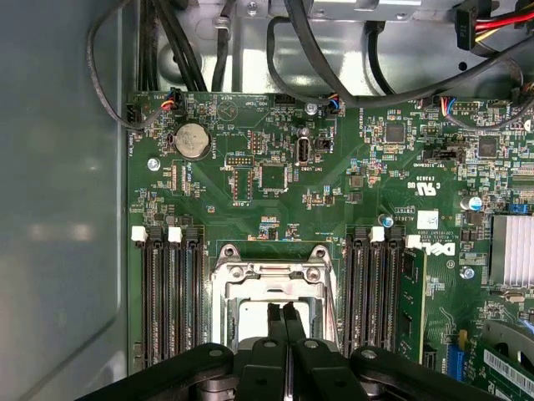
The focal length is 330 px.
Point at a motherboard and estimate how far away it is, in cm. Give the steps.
Pixel: (385, 220)
Opposite edges: (128, 234), (528, 252)
Span in the image = √((528 − 128)² + (252 − 234)²) = 400 px
Physical span ≈ 23.6 cm
Depth = focal length × physical span ÷ span in the image = 330 × 23.6 ÷ 400 = 19.5 cm
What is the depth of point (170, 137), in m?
0.202
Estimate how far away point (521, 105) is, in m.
0.200
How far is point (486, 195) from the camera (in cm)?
20.6
